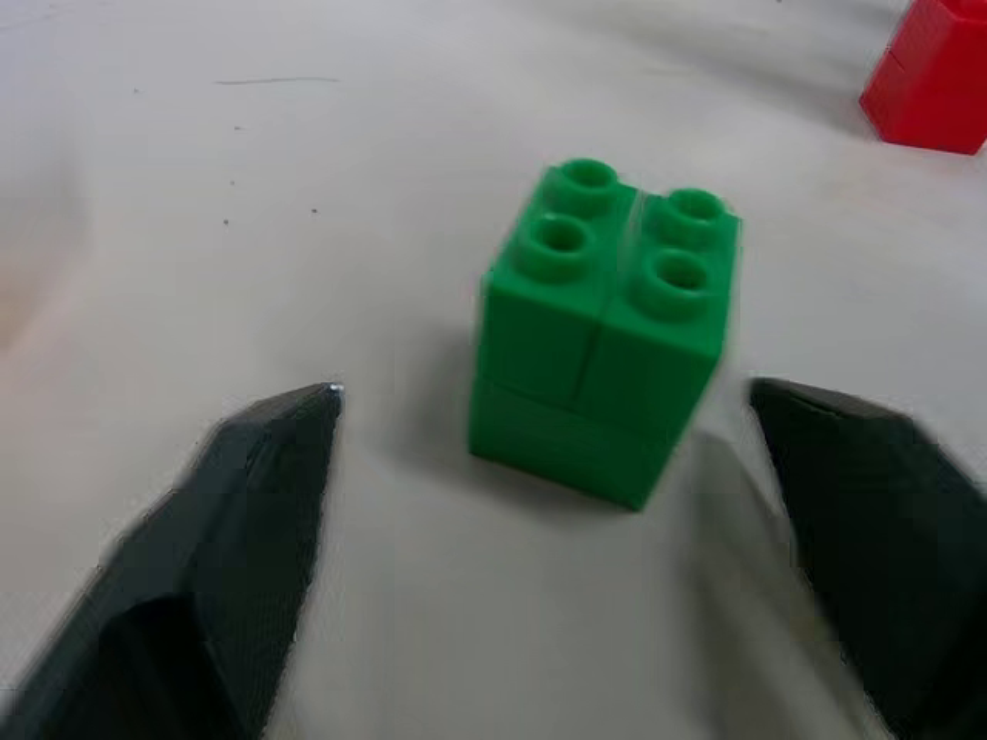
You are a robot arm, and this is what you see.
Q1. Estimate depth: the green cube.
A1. About 3 inches from the camera.

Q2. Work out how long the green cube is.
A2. I'd put the green cube at 2 inches.

